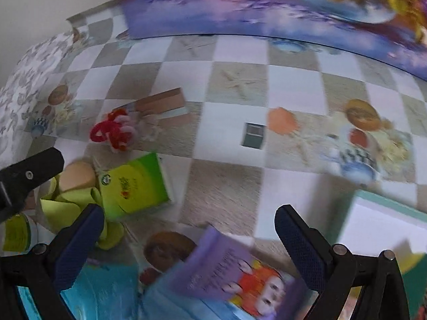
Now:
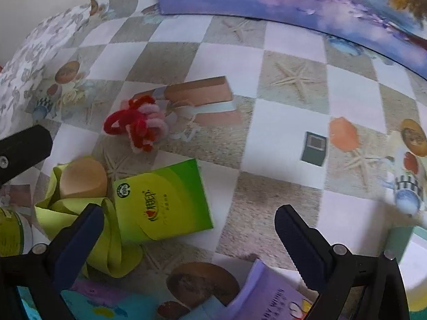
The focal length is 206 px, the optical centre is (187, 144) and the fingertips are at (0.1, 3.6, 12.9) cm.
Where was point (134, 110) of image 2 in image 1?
[111, 121]
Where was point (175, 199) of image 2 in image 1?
[142, 181]
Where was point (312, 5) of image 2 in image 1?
[255, 14]
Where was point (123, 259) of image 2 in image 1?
[108, 234]
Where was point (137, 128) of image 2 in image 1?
[113, 134]
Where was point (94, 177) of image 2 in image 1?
[85, 175]
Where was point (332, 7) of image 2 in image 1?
[273, 13]
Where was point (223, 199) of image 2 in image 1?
[181, 181]
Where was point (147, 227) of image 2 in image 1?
[123, 203]
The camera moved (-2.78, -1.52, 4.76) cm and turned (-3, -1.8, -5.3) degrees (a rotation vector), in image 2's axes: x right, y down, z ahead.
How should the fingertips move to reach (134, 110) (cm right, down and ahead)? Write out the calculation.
Match in image 1: (111, 121)
Lens distortion: too large to triangulate
Depth ≈ 15.6 cm
Right of the camera = (x - centre x) * depth / focal length = (134 - 187) * 15.6 / 206 = -4.0 cm
Down from the camera = (y - centre y) * depth / focal length = (110 - 144) * 15.6 / 206 = -2.6 cm
Offset = (right, down, depth) - fingertips = (-4.0, -2.6, 15.6) - (0.1, 3.6, 12.9) = (-4.1, -6.2, 2.7) cm
Would closing now pinch that exact spot? no
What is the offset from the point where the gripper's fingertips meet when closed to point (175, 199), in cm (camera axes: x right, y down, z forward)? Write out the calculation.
Match in image 1: (142, 181)
Lens distortion: small
Without the rotation = (142, 181) rotated by (3, 1.8, 5.3) degrees = (146, 166)
Shift in y = 166 - 199 = -33 px
Pixels from centre = 166 - 144 = 22 px
Depth = (focal length * move down - pixels from centre * move ahead) / shift = (206 * (-1.52) - 22 * 4.76) / (-33) = (-313.12 - 104.72) / (-33) = -417.84 / (-33) = 12.7 cm
Right of the camera = (x - centre x) * depth / focal length = (175 - 187) * 12.7 / 206 = -0.7 cm
Down from the camera = (y - centre y) * depth / focal length = (199 - 144) * 12.7 / 206 = 3.4 cm
Offset = (right, down, depth) - fingertips = (-0.7, 3.4, 12.7) - (0.1, 3.6, 12.9) = (-0.8, -0.2, -0.2) cm
Would closing now pinch that exact spot? yes
